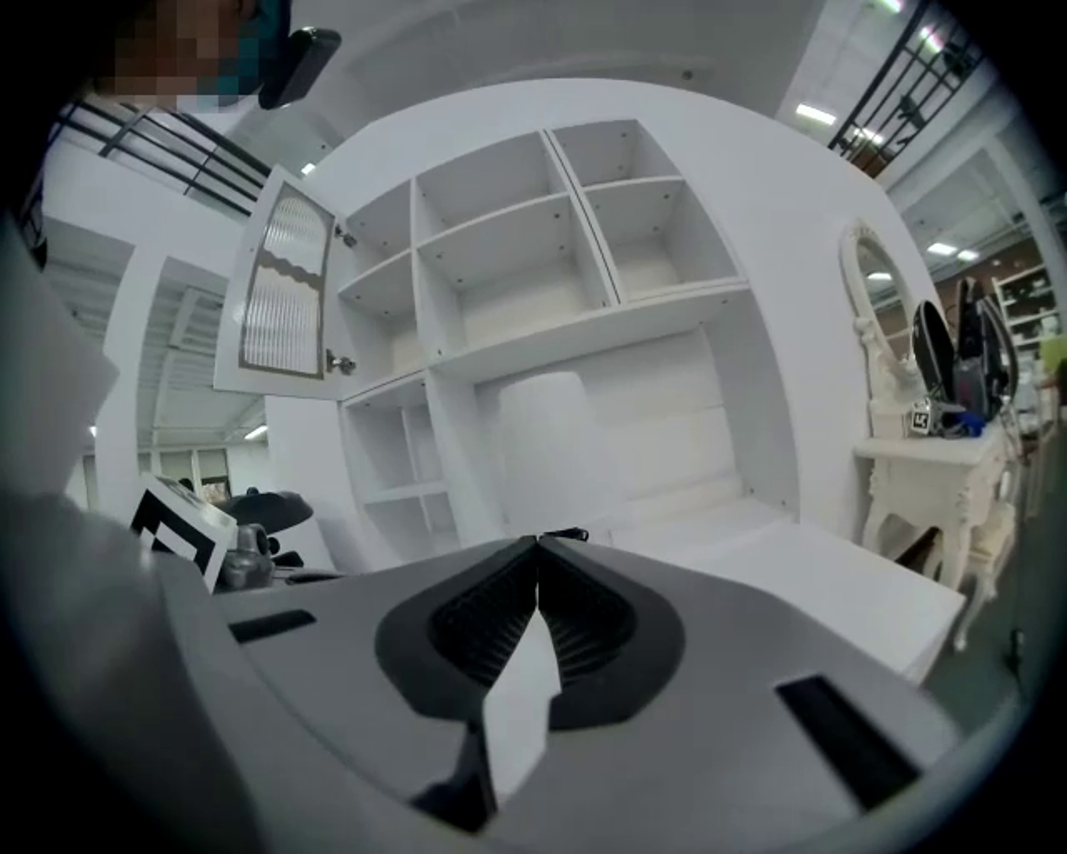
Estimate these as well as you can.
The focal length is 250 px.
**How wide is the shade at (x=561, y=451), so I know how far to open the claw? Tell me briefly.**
Approximately 13 cm.

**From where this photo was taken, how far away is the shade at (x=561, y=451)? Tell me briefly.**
About 29 cm.

